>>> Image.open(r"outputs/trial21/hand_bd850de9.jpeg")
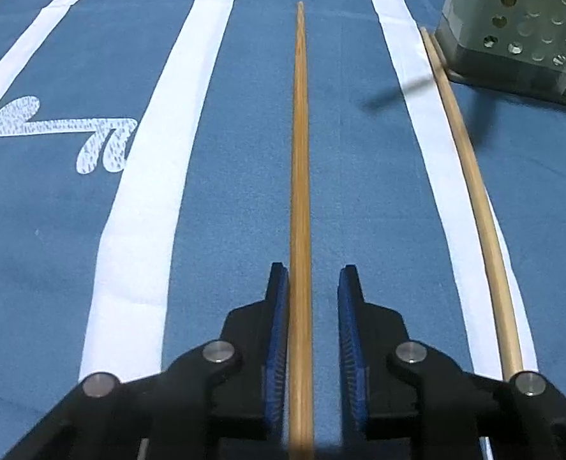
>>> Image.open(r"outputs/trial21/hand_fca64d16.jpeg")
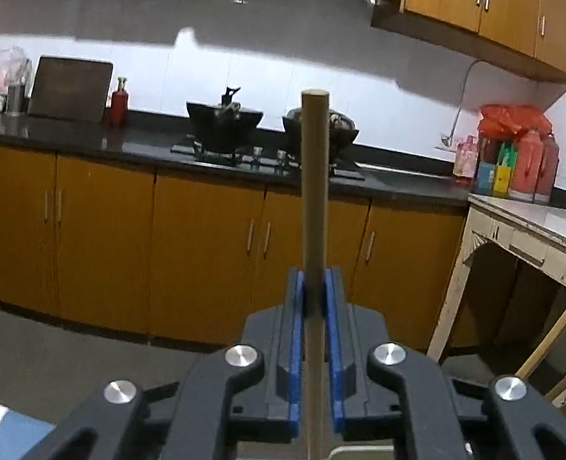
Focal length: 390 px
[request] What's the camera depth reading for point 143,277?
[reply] As far as I can tell, point 143,277 is 54.6 inches from the camera.
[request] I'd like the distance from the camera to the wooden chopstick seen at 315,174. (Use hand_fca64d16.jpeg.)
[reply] In camera coordinates, the wooden chopstick seen at 315,174 has a depth of 3.6 inches.
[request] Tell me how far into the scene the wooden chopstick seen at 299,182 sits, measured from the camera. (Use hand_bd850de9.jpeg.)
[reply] In camera coordinates, the wooden chopstick seen at 299,182 has a depth of 6.3 inches.
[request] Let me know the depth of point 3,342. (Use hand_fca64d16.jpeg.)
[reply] Seen from the camera, point 3,342 lies at a depth of 47.3 inches.
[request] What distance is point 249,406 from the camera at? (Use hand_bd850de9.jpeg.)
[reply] From the lens, point 249,406 is about 2.7 inches away.
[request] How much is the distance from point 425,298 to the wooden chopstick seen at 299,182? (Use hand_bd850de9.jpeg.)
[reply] Going straight from point 425,298 to the wooden chopstick seen at 299,182 covers 2.7 inches.
